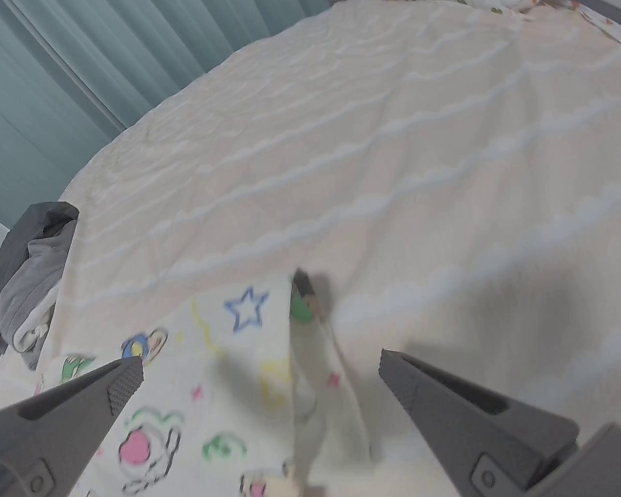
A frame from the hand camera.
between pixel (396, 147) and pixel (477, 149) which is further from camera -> pixel (396, 147)
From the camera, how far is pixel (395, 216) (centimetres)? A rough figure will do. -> 17
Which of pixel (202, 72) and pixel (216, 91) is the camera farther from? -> pixel (202, 72)
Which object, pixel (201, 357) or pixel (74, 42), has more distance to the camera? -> pixel (74, 42)
